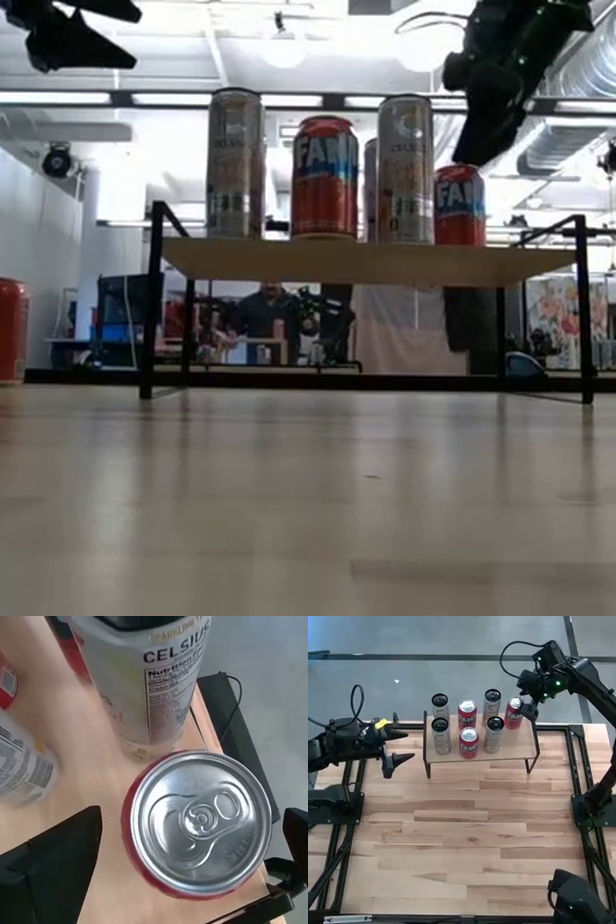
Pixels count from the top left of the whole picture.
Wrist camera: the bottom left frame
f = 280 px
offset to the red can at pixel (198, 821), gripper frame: 0.1 cm to the left, 0.0 cm down, 0.3 cm back.
